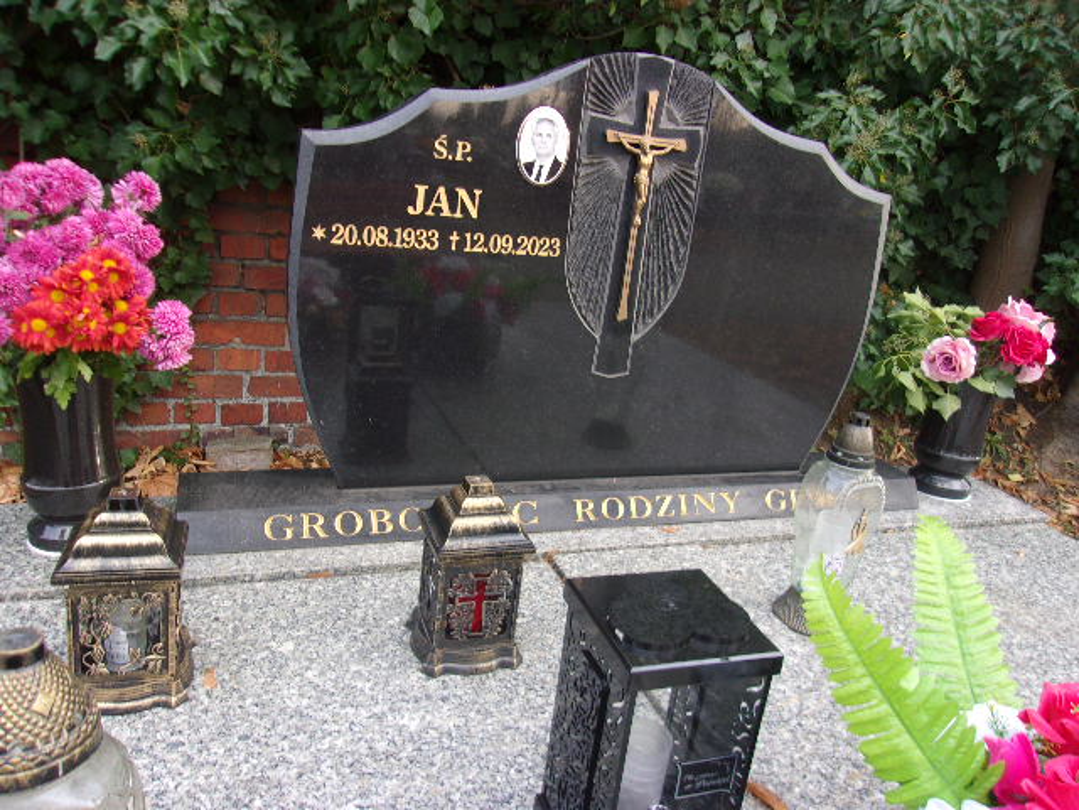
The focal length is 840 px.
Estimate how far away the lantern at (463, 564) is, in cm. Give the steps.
Opposite edges: (486, 476), (460, 674)
Actual span ≈ 26.7 cm
Apparent span = √((486 − 460)² + (674 − 476)²) = 200 px
Distance from the camera = focal length × actual span / apparent span = 840 × 26.7 / 200 = 112.1 cm
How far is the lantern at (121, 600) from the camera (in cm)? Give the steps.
Opposite edges: (114, 488), (125, 713)
Actual span ≈ 26.5 cm
Apparent span = √((125 − 114)² + (713 − 488)²) = 225 px
Distance from the camera = focal length × actual span / apparent span = 840 × 26.5 / 225 = 98.9 cm
